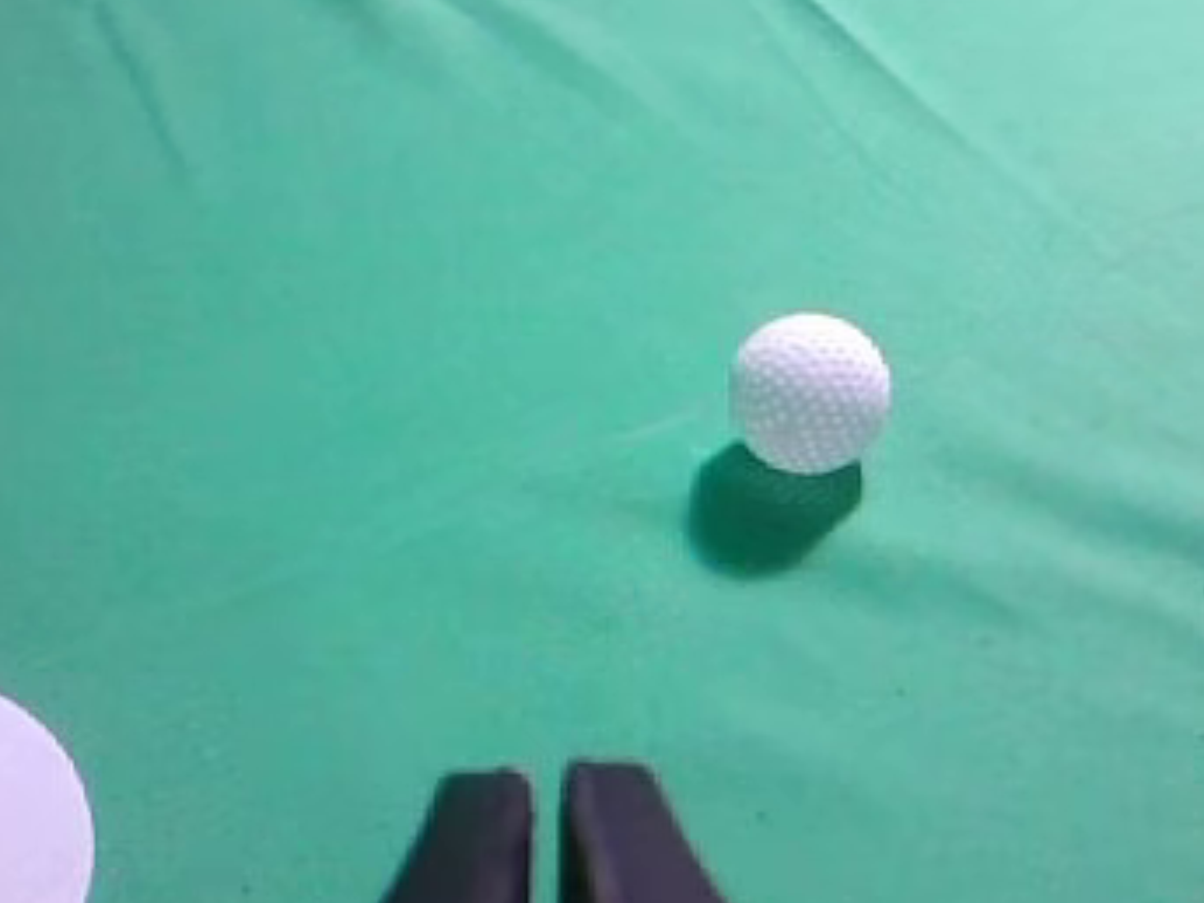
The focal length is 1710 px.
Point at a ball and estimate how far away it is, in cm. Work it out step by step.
Pixel: (813, 390)
Edges: (812, 316), (812, 474)
Span in pixels = 474 - 316 = 158 px
Physical span: about 3.3 cm
Depth = focal length * physical span / span in pixels = 1710 * 3.3 / 158 = 35.7 cm
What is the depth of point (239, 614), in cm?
35.7
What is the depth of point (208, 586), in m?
0.363
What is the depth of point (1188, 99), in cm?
44.3
